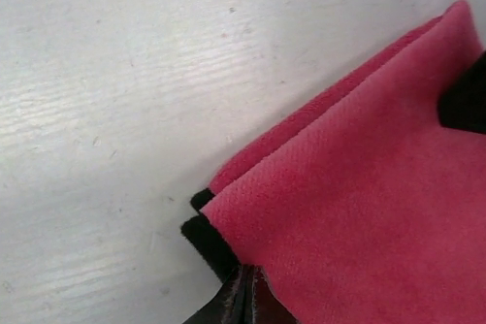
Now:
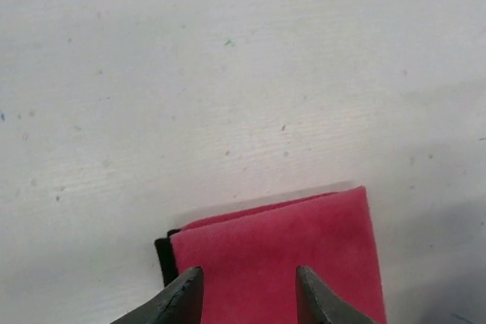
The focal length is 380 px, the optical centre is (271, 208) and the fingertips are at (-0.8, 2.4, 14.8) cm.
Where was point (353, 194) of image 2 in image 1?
[453, 18]
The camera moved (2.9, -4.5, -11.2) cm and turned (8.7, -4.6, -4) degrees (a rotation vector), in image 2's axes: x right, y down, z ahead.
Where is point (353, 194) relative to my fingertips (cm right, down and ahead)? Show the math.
In image 1: (453, 18)
Lens distortion: small
Corrected for the turn = (453, 18) rotated by (-8.7, 4.6, 4) degrees = (491, 93)
Shift in x = 491 - 353 = 138 px
Pixels from centre = 491 - 271 = 220 px
Depth = (focal length × move right - pixels from centre × move ahead) / shift = (380 × 2.9 - 220 × (-11.2)) / 138 = (1102 - (-2464)) / 138 = 3566 / 138 = 25.8 cm
Right of the camera = (x - centre x) × depth / focal length = (353 - 271) × 25.8 / 380 = 5.6 cm
Down from the camera = (y - centre y) × depth / focal length = (194 - 208) × 25.8 / 380 = -1.0 cm
Offset = (right, down, depth) - fingertips = (5.6, -1.0, 25.8) - (-0.8, 2.4, 14.8) = (6.4, -3.4, 11.0) cm
Between the fingers? no
